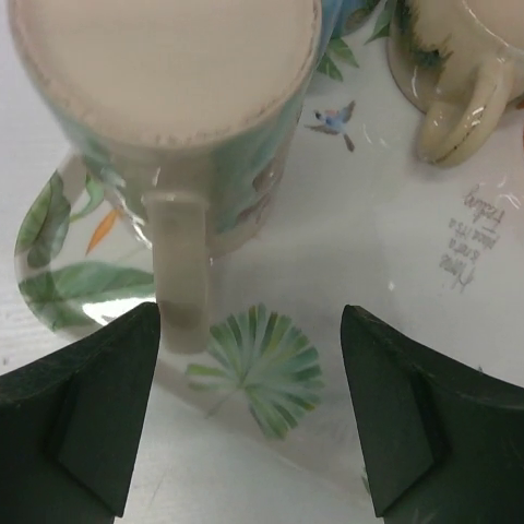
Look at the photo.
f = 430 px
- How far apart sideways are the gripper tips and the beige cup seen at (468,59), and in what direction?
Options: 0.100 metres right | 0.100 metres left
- 0.100 metres right
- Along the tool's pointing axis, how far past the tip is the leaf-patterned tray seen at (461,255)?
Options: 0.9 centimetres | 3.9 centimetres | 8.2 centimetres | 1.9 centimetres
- 8.2 centimetres
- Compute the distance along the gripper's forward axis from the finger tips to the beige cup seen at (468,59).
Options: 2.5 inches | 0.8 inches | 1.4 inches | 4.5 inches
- 4.5 inches
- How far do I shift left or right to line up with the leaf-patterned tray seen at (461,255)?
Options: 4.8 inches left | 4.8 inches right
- 4.8 inches right
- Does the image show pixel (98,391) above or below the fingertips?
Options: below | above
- below
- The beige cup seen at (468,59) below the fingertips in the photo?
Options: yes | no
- no
